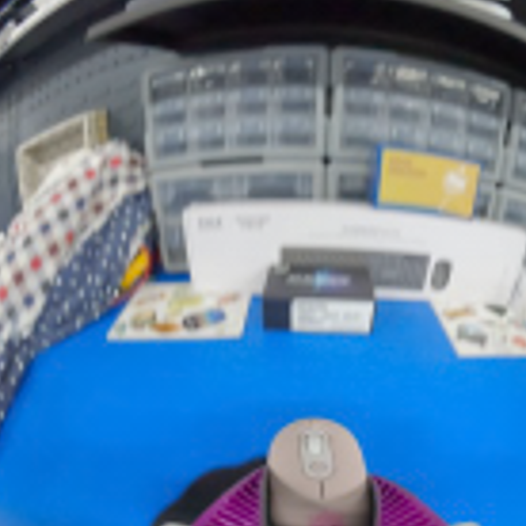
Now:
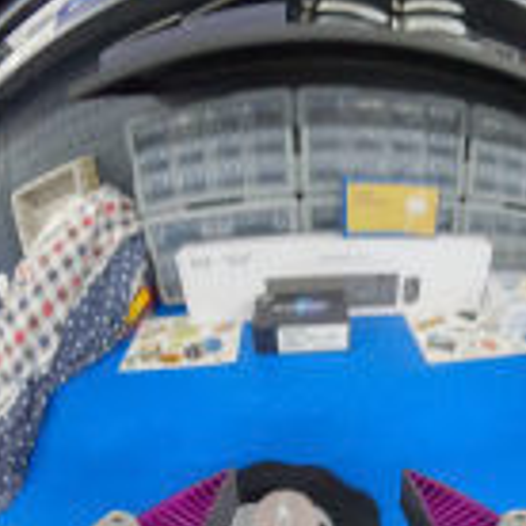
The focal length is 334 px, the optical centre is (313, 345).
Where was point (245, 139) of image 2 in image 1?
[272, 95]
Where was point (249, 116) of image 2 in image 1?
[279, 72]
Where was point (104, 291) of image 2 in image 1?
[100, 249]
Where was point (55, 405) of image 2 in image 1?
[33, 372]
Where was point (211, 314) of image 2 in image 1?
[217, 282]
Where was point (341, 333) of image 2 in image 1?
[364, 313]
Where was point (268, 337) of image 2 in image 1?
[281, 310]
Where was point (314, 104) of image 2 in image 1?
[351, 66]
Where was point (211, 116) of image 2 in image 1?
[237, 69]
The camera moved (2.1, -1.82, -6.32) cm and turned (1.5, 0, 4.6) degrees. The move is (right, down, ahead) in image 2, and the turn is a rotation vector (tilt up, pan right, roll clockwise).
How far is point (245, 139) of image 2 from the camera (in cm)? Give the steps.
Same point in image 1: (272, 95)
Lens distortion: too large to triangulate
Depth by eye ~ 45.0 cm
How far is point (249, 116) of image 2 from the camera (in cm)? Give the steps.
Same point in image 1: (279, 72)
Lens distortion: too large to triangulate
Depth by eye ~ 42.3 cm
